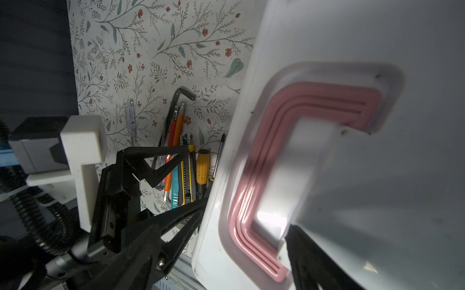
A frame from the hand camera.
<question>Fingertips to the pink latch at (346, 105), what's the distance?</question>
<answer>9.2 centimetres</answer>
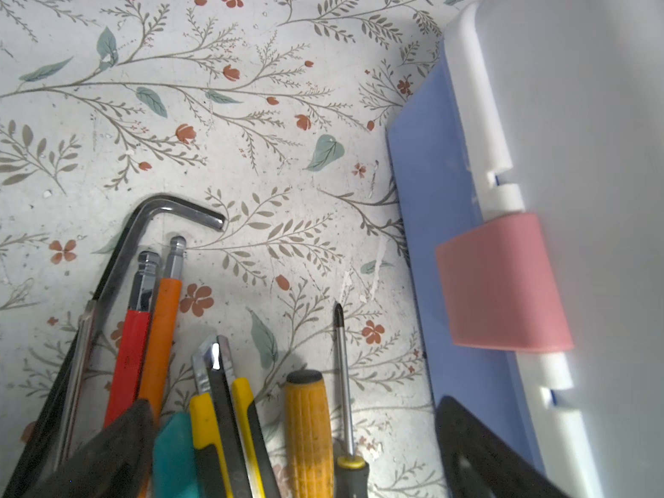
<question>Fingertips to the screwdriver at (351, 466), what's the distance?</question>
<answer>7.6 centimetres</answer>
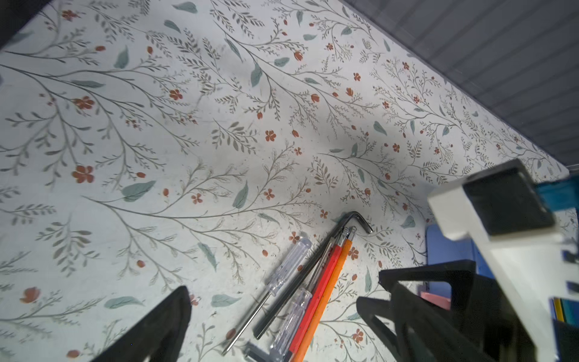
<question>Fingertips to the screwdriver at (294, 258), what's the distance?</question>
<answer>17.3 centimetres</answer>
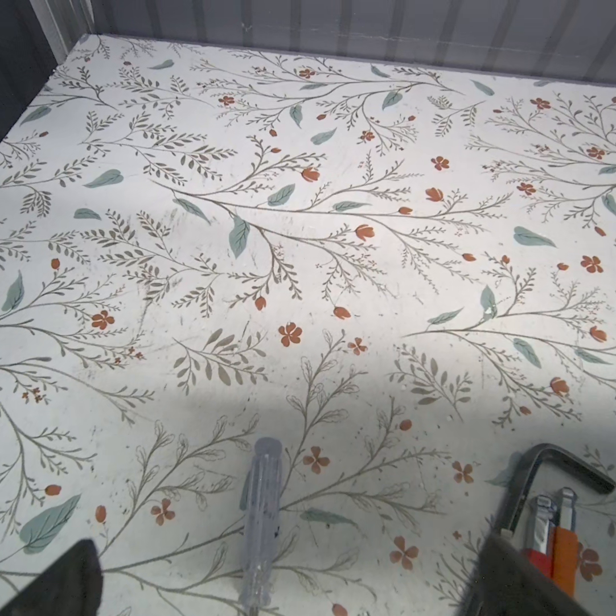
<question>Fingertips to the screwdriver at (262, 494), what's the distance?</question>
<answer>10.6 centimetres</answer>
